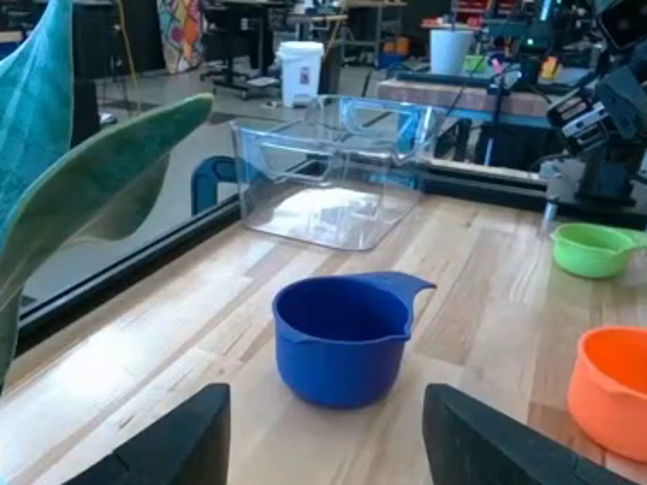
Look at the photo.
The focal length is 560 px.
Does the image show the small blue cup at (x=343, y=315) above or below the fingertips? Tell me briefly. In the image, the small blue cup at (x=343, y=315) is above the fingertips.
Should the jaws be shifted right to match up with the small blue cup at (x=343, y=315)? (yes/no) yes
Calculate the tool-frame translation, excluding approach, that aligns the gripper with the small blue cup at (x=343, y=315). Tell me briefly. It's 0.028 metres to the right and 0.074 metres down.
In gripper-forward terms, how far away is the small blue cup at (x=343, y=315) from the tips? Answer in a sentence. The axial distance from the jaws to the small blue cup at (x=343, y=315) is 0.257 metres.
